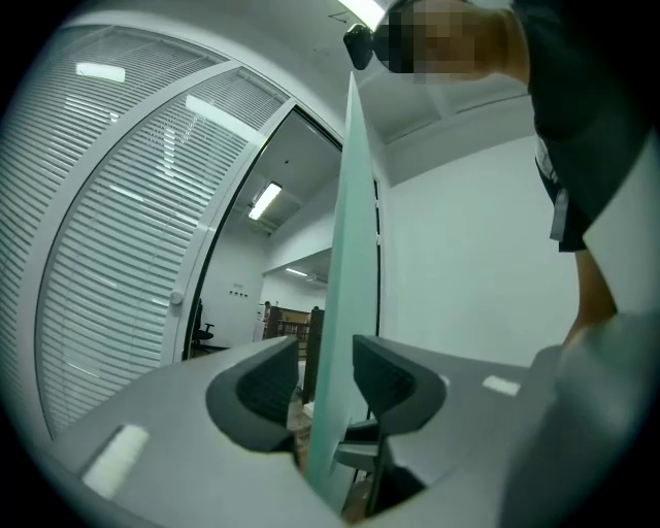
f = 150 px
Q1. i need the depth for the point at (x=326, y=188)
(Unit: metres) Reply in plain English.
A1. About 2.383 metres from the camera.

Q2. How far would I have to move to get from the point at (x=401, y=260) to the point at (x=383, y=205) in a straight line in metres? Reply in plain English.
A2. Close to 0.399 metres.

Q3. Need the farther of the point at (x=401, y=260) and the point at (x=274, y=252) from the camera. Reply in plain English.
A3. Probably the point at (x=274, y=252).

